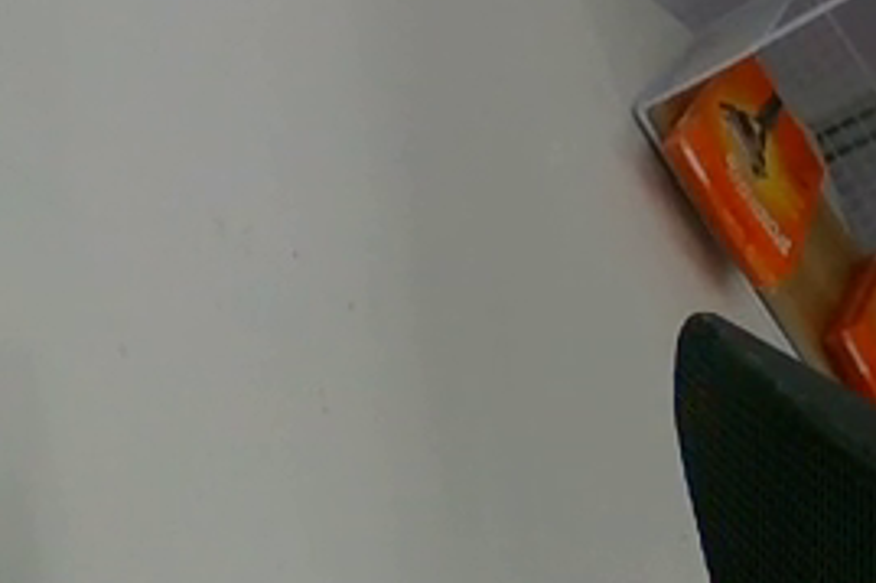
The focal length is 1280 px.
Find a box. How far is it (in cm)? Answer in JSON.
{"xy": [744, 157], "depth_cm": 73.9}
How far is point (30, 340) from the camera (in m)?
0.360
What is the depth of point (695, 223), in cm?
73.8
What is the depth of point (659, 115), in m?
0.742
